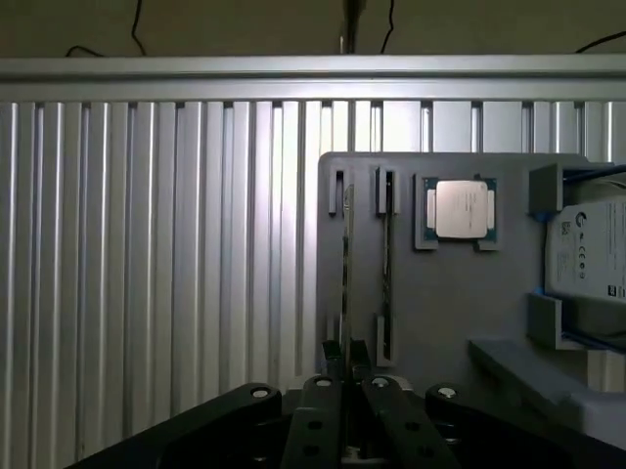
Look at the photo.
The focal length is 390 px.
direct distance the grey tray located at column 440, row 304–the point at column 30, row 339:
331 millimeters
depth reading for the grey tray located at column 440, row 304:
291 millimeters
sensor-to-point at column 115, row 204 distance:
313 millimeters
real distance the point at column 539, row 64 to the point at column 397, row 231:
173 millimeters
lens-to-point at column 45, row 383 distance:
313 millimeters
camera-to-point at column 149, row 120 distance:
314 millimeters
